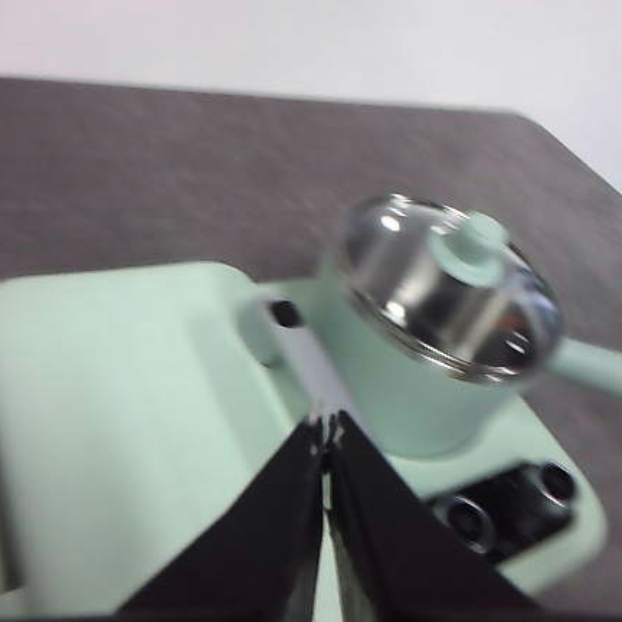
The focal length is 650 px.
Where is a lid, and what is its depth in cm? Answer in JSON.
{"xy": [432, 272], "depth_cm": 38.7}
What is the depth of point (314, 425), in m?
0.114
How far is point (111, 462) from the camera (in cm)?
30.5
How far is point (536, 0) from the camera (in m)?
0.969
